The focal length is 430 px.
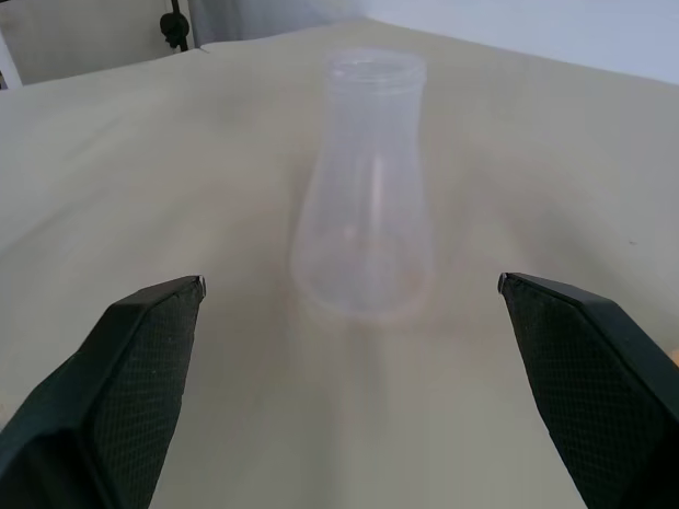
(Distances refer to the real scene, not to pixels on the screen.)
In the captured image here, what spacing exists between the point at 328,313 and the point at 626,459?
0.164 metres

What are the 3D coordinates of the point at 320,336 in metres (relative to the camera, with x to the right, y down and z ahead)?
(-0.009, 0.040, 0.209)

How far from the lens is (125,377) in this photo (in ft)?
0.206

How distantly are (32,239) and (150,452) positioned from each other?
0.253m

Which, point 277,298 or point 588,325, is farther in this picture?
point 277,298

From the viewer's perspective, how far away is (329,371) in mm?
194

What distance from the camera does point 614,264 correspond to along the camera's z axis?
0.253m

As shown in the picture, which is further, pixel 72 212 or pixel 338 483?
pixel 72 212

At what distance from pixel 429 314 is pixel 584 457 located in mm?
148

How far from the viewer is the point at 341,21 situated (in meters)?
0.832

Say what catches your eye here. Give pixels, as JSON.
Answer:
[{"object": "bottle", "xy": [366, 189]}]

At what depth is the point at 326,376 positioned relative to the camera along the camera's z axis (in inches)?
7.56

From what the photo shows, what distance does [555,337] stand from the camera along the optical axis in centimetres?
7.9

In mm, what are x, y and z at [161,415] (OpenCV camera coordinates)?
(-31, 28, 75)

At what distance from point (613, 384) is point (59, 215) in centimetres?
32.1

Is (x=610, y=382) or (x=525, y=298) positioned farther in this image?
(x=525, y=298)

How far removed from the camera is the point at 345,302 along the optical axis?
0.222 metres

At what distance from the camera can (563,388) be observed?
76 millimetres
